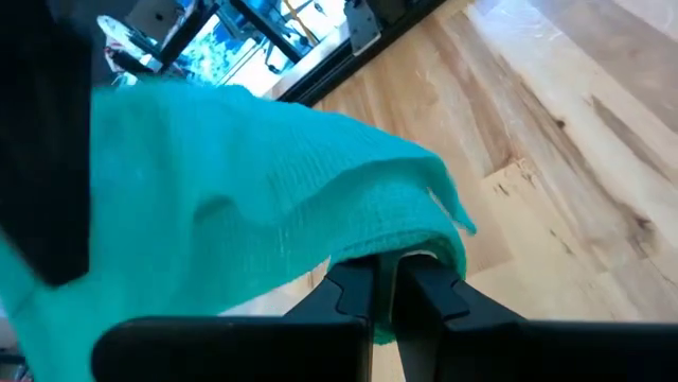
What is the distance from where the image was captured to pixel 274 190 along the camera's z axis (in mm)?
125

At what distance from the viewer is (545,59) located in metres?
0.341

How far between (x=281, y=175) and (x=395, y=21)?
480 mm

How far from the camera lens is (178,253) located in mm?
128

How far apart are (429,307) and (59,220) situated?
112 mm

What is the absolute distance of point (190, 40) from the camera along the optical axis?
1.728 m

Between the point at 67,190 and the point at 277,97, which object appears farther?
the point at 277,97

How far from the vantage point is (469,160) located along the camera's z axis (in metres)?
0.346

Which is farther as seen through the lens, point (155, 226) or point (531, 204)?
point (531, 204)

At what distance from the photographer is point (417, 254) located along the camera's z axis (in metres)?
0.088

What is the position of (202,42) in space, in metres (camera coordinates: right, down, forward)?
(-1.237, -1.343, 3.024)

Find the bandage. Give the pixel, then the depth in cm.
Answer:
(244, 202), 12.8 cm

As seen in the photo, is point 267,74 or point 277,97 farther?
point 267,74

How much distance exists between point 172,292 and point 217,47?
3.393 m

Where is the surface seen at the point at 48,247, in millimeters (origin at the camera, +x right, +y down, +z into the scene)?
(-89, 16, 103)

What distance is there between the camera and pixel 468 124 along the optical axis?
0.367 m

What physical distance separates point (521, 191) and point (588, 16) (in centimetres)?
19.3

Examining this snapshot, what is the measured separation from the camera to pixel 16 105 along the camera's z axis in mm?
98
